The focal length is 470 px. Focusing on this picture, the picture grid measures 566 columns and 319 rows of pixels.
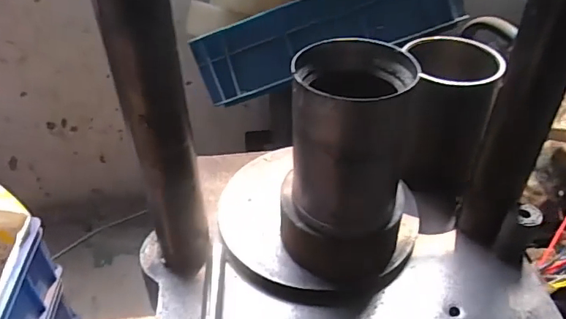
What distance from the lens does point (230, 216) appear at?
2.060 feet

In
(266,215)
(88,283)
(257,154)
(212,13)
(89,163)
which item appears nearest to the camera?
(266,215)

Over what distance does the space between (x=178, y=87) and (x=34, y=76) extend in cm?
75.1

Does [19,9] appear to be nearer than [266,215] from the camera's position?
No

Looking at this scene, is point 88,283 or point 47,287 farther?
point 88,283

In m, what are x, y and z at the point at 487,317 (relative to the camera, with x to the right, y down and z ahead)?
(0.231, 0.179, 0.536)

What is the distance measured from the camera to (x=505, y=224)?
0.575 metres

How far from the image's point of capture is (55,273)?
36.39 inches

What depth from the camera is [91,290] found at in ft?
3.567

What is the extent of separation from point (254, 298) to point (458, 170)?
1.139 ft

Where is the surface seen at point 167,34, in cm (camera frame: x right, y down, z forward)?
(-10.2, -11.1, 42.2)

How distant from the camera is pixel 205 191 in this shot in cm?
69.5

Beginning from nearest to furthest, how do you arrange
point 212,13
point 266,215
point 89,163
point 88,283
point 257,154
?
point 266,215, point 257,154, point 212,13, point 88,283, point 89,163

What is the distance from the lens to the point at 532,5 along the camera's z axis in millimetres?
457

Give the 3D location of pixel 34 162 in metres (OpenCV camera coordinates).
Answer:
(-0.622, 0.006, 1.185)

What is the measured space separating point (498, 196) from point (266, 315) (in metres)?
0.311

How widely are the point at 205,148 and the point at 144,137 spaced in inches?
29.19

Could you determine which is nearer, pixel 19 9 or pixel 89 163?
pixel 19 9

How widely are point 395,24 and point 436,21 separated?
0.061m

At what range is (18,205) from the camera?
2.732 feet

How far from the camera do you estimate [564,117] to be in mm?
798

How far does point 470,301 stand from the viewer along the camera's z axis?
549 millimetres

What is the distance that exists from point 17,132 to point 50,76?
0.166m
